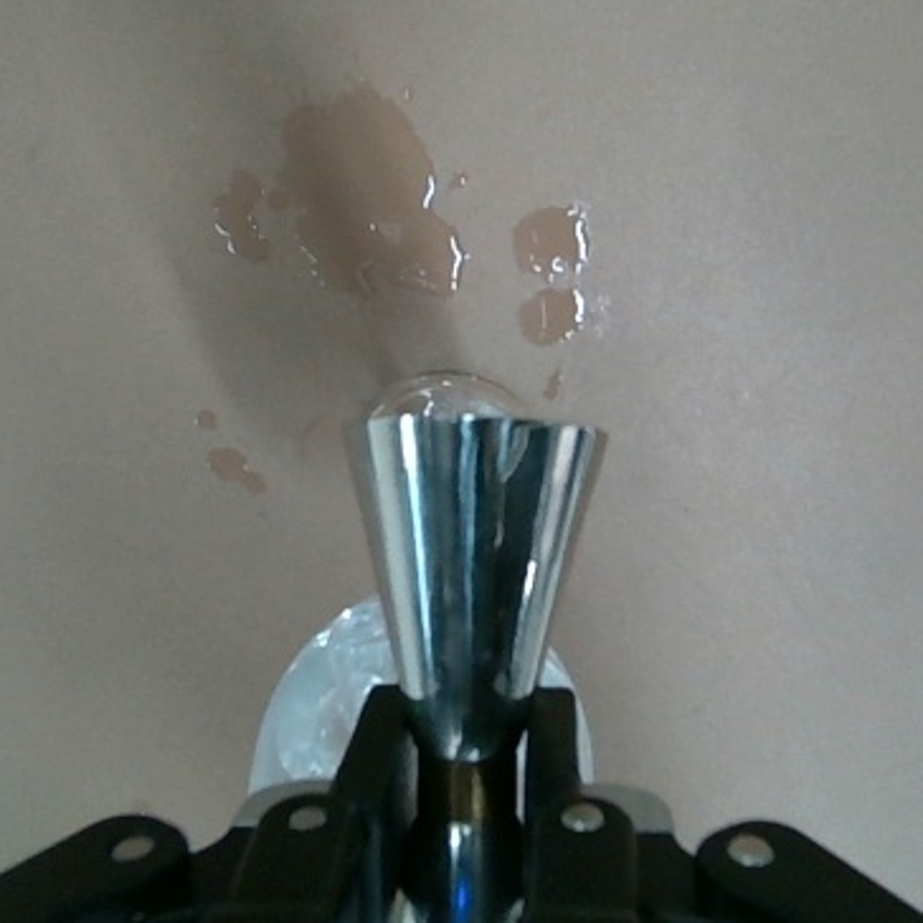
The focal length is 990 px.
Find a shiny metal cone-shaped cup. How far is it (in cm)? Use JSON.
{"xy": [475, 500], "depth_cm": 13.6}
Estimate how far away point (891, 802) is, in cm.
43.6
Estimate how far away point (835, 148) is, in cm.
30.6
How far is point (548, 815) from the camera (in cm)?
11.9
